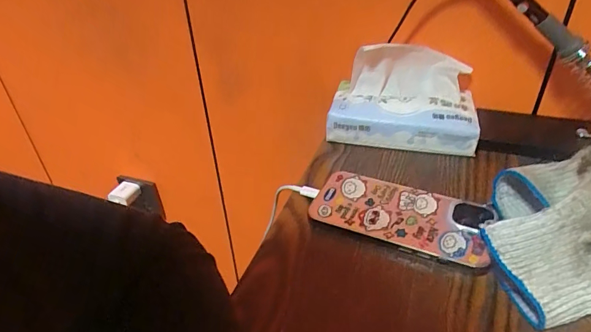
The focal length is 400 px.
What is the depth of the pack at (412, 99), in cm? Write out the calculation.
Edges: (326, 121), (479, 121)
Real span parallel to the image plane ≈ 16.2 cm
Span in the image = 479 - 326 = 153 px
Depth = focal length * real span / span in the image = 400 * 16.2 / 153 = 42.4 cm
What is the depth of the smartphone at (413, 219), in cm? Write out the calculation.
Edges: (309, 205), (487, 251)
Real span parallel to the image plane ≈ 15.1 cm
Span in the image = sqrt((487 - 309)^2 + (251 - 205)^2) = 184 px
Depth = focal length * real span / span in the image = 400 * 15.1 / 184 = 32.8 cm
